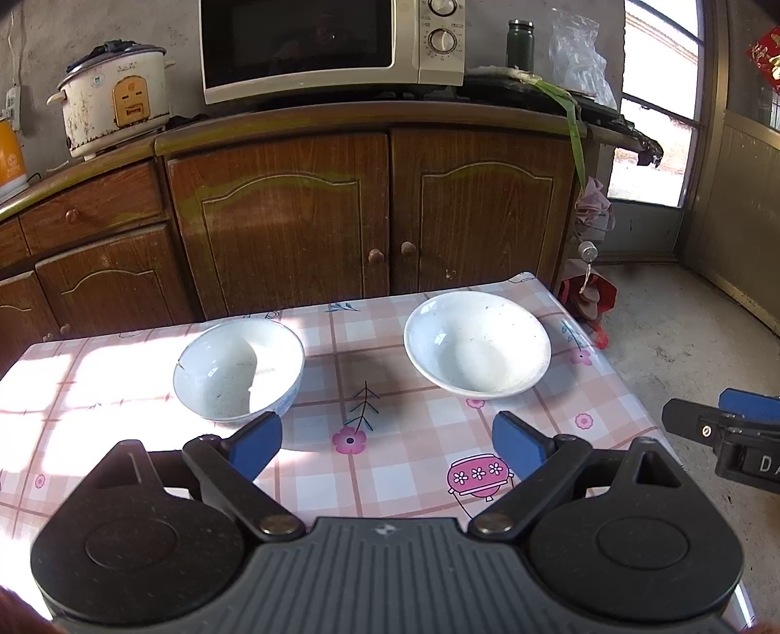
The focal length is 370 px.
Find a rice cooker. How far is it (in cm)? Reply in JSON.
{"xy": [117, 99], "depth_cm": 46.5}
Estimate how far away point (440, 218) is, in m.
0.623
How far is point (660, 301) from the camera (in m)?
1.313
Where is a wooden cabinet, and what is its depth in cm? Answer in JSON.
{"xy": [371, 214], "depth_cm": 59.6}
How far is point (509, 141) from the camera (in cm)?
55.0
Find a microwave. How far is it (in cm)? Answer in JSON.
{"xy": [331, 46], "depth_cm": 46.2}
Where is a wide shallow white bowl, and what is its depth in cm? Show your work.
Location: (477, 344)
Edges: (404, 325), (549, 365)
Apparent size = sqrt((549 - 404)**2 + (365 - 325)**2) = 150 px
Actual size ~ 15.2 cm
Depth = focal length * actual size / apparent size = 370 * 15.2 / 150 = 37.5 cm
